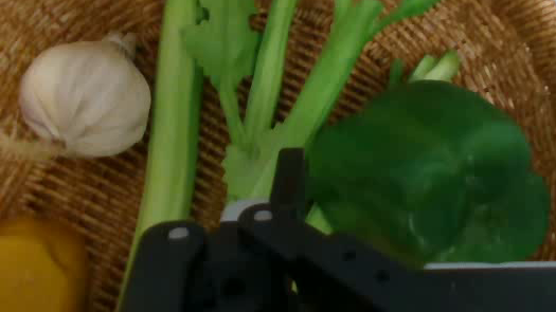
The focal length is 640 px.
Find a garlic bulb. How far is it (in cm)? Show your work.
Location: (85, 98)
Endpoints: (73, 42), (97, 156)
Size in pixels = sqrt((97 - 73)**2 + (156 - 42)**2) = 116 px
True size ~ 4.2 cm
Distance = focal length * true size / size in pixels = 640 * 4.2 / 116 = 23.2 cm
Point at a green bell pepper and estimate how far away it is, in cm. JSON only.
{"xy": [434, 170], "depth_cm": 21.3}
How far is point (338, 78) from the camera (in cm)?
25.6
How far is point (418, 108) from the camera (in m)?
0.232
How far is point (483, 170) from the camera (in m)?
0.216
